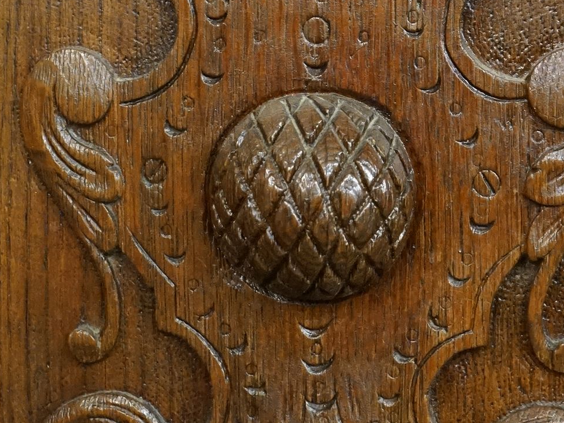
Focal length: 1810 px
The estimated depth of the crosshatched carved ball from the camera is 531mm.
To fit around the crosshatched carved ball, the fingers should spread 62mm.
